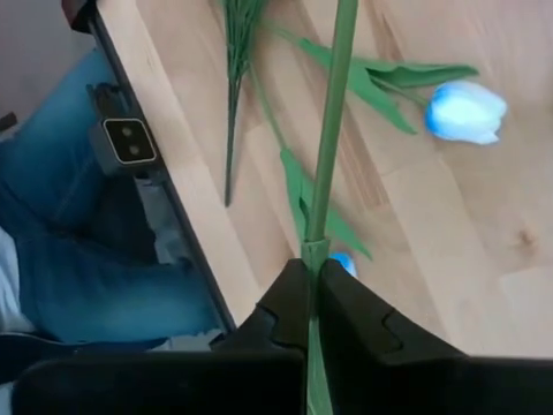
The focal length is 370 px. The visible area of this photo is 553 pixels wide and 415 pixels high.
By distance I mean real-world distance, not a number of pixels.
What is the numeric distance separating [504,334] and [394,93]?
188 millimetres

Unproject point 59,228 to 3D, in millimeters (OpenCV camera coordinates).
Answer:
(-403, 40, 693)

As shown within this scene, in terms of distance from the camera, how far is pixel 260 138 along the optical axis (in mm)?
312

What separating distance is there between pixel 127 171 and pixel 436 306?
28.2 centimetres

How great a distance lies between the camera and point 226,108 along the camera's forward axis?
0.32m

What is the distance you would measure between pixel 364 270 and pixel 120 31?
0.31 m

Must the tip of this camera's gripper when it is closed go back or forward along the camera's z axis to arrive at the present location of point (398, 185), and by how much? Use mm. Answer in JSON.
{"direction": "forward", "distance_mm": 163}

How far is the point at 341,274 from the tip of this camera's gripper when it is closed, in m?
0.02

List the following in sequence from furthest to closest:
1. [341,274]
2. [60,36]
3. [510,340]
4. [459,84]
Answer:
[60,36]
[510,340]
[459,84]
[341,274]

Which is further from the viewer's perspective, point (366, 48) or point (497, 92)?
point (366, 48)

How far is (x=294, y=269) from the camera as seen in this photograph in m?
0.10

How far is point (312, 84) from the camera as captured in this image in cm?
28.4

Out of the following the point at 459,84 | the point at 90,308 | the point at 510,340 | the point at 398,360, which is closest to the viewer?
the point at 398,360

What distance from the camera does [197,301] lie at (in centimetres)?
59.2

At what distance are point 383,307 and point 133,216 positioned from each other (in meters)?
0.79

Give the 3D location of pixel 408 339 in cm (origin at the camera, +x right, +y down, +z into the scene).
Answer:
(2.2, 2.2, 6.2)

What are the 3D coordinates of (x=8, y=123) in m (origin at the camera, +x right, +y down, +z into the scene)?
(-1.196, -0.373, 1.667)

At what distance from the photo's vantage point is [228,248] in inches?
13.76

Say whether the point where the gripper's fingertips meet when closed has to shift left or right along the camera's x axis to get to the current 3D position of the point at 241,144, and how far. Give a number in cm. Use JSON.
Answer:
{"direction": "left", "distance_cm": 4.2}

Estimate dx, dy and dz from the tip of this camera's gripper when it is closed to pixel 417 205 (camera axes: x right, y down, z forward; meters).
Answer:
(0.090, -0.020, 0.160)

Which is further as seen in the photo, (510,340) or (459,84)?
(510,340)

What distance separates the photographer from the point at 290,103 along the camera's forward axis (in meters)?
0.29

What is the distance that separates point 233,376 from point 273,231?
290 millimetres

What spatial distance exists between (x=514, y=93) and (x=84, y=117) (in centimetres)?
57.2

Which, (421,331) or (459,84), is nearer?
(421,331)

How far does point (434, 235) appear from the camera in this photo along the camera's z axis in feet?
0.88

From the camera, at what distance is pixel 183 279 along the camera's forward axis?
602mm
